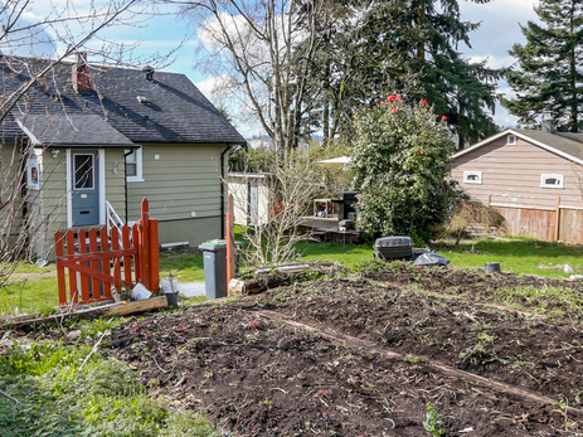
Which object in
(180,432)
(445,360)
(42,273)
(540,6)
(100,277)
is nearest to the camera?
(180,432)

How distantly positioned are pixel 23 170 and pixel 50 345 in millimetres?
2105

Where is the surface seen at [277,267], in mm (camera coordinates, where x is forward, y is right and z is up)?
(8748, -219, -750)

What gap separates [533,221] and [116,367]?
13.9 meters

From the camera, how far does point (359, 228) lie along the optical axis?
1463 cm

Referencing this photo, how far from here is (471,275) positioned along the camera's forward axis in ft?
29.5

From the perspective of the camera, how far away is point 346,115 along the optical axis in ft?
81.3

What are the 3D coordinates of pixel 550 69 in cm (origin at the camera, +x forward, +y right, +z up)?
(3094, 1439, 829)

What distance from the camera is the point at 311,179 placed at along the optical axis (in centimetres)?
1259

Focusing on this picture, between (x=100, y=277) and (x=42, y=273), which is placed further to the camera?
(x=42, y=273)

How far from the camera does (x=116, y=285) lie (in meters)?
7.12

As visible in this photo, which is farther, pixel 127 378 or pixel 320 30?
pixel 320 30

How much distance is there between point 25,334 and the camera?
20.0 ft

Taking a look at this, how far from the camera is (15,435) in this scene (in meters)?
3.71

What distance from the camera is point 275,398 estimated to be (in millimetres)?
4359

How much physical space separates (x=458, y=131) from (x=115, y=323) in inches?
896

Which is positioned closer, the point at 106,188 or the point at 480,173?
the point at 106,188

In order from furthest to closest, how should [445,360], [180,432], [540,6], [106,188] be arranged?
1. [540,6]
2. [106,188]
3. [445,360]
4. [180,432]

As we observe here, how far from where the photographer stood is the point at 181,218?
15.6 m

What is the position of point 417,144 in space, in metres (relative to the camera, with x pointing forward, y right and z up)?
(13.55, 3.04, 1.82)

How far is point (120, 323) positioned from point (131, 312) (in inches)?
15.0

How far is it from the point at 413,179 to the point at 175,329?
857cm

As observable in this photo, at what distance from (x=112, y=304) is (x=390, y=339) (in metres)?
3.44
